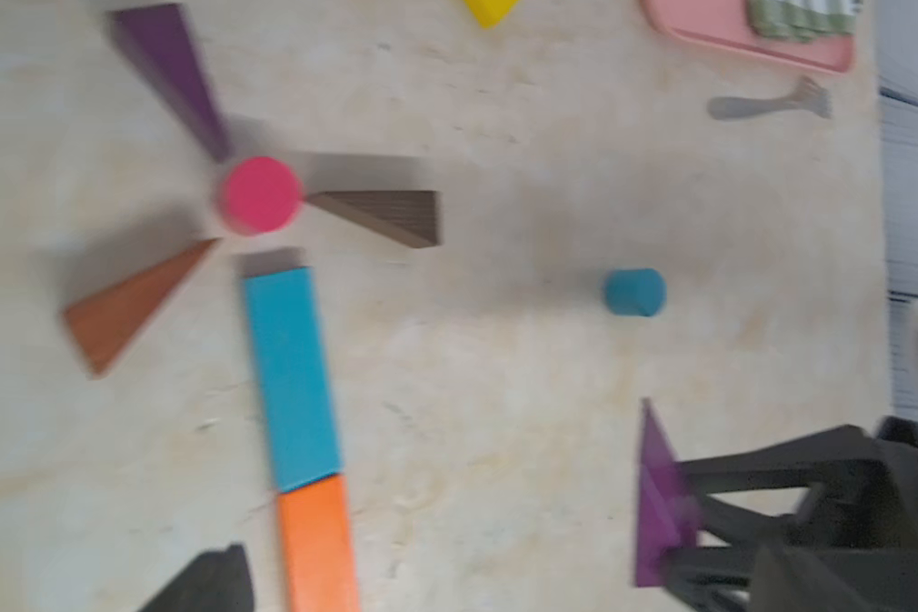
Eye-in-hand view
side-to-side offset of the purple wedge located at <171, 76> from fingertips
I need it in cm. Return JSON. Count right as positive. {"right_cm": -12.2}
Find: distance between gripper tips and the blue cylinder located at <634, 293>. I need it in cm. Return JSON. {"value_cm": 29.8}
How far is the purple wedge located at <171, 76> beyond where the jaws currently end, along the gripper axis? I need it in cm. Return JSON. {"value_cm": 17.4}
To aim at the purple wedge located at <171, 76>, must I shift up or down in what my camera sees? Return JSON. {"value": "up"}
